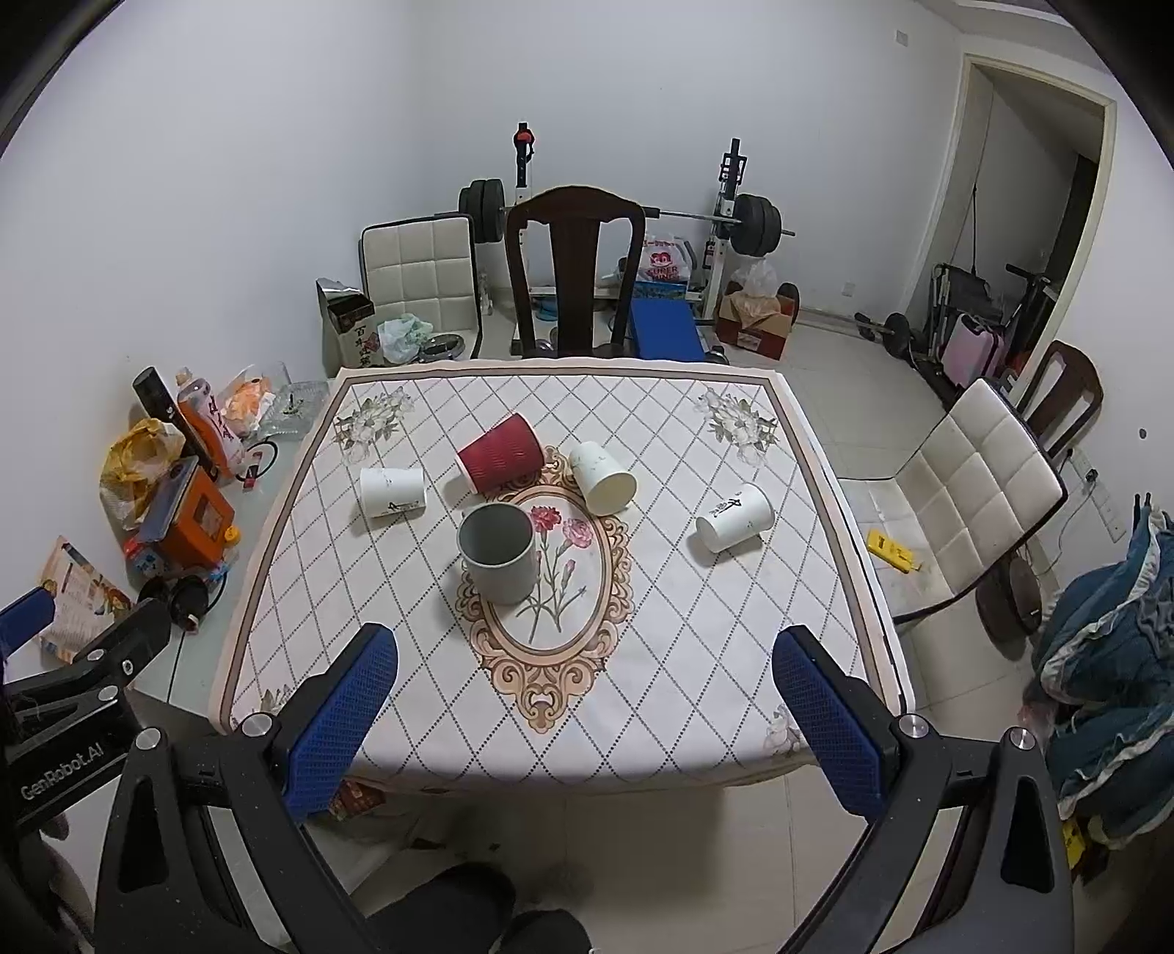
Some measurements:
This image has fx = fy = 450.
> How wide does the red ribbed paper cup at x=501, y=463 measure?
About 105 mm.
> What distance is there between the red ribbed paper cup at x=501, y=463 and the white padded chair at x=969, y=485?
About 1082 mm.
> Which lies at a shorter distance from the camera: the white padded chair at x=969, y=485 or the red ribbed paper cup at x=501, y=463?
The red ribbed paper cup.
